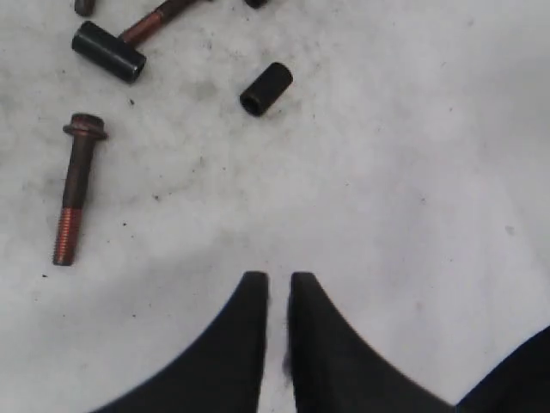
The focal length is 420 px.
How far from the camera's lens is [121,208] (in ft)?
0.72

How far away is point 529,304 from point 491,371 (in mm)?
65

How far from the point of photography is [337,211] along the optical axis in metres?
0.27

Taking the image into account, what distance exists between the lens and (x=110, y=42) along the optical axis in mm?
220

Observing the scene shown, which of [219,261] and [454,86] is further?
[454,86]

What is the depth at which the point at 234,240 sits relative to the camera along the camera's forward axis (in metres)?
0.24

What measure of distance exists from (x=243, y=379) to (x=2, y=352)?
170 mm

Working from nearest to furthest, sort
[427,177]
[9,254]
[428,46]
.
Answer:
[9,254] < [427,177] < [428,46]

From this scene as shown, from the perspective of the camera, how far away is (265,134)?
0.26 m

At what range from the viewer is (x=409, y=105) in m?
0.32

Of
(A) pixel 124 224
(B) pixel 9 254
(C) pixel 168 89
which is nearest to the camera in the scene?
(B) pixel 9 254

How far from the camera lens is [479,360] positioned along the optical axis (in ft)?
0.97

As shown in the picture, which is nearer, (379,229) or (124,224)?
(124,224)

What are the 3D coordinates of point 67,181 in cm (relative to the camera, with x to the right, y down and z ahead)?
(-10.0, -0.3, 20.4)

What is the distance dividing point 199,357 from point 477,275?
11.35 inches

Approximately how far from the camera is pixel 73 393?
194 mm

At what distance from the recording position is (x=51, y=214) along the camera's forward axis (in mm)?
205

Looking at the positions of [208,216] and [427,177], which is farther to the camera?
[427,177]

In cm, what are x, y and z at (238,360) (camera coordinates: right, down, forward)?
(-0.6, 3.0, 7.4)

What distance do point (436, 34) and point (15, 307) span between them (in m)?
0.34

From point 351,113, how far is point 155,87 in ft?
0.43

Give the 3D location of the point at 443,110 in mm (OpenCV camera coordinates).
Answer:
(130, -60, 333)

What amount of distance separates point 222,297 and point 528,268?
0.815 ft
